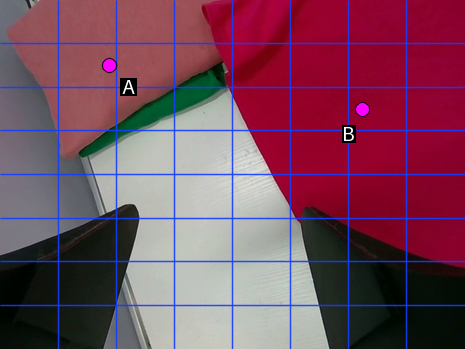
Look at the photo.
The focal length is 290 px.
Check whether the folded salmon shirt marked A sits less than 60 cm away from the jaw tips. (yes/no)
Yes.

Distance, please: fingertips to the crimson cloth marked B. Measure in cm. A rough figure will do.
22 cm.

